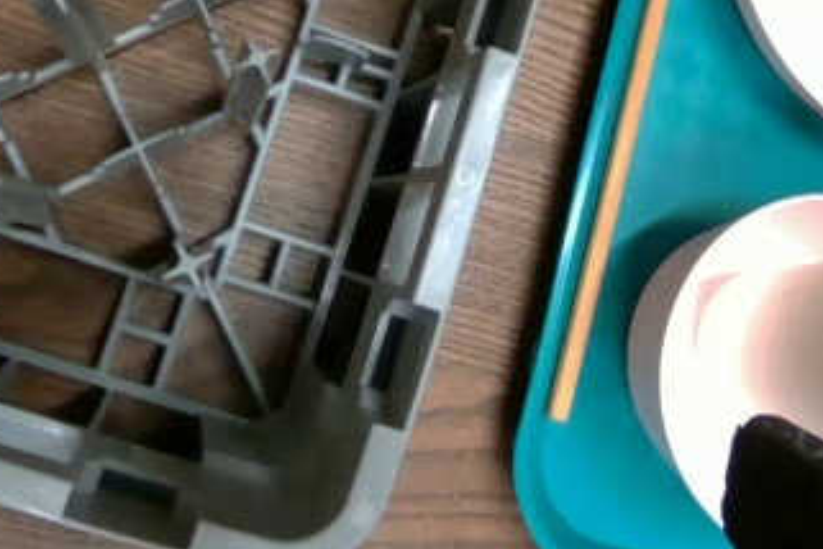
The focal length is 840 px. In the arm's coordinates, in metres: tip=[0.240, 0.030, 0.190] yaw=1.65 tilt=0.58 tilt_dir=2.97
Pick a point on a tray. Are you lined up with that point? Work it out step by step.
Tray: at (737, 147)
Going straight down, the gripper lands at: (240, 310)
Offset right in the image ≈ 0.189 m
Offset up in the image ≈ 0.060 m
Image right, in the arm's axes = (cos(yaw), sin(yaw)) = (cos(1.65), sin(1.65)) = (-0.079, 0.997)
Image up, in the arm's axes = (-sin(yaw), cos(yaw)) = (-0.997, -0.079)
Move = offset right · image right + offset up · image up = 0.189 · (-0.079, 0.997) + 0.060 · (-0.997, -0.079) = (-0.075, 0.184) m
Goal = tip + move = (0.240, 0.030) + (-0.075, 0.184) = (0.165, 0.214) m
Length of the move = √((-0.075)² + 0.184²) = 0.199 m
Lined up (within 0.02 m)? 0.199 ≥ 0.02, so no
